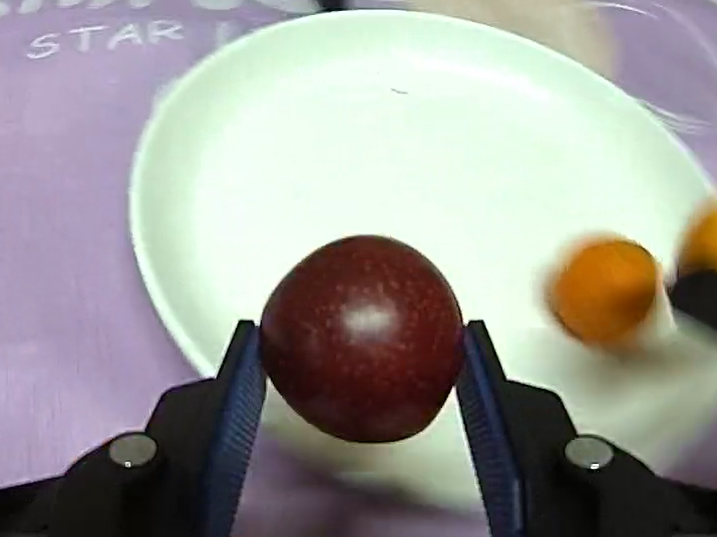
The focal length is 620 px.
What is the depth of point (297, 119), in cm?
28.6
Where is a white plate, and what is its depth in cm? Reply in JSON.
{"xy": [358, 102], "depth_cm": 30.5}
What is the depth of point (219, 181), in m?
0.248
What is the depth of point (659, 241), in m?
0.265
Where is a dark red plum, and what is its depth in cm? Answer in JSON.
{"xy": [360, 336], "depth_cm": 10.1}
